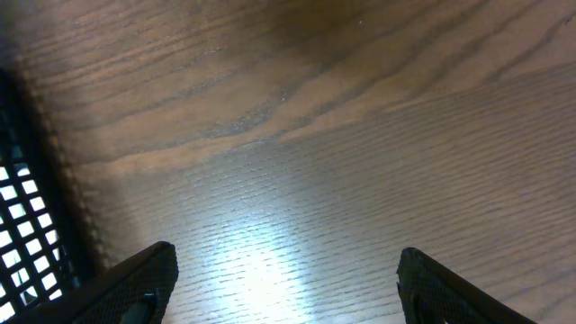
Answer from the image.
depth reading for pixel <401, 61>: 7.5 inches
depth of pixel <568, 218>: 7.9 inches
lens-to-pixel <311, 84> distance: 7.7 inches
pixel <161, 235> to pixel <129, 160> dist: 2.4 inches
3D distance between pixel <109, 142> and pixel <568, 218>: 12.9 inches
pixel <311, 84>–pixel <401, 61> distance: 2.4 inches
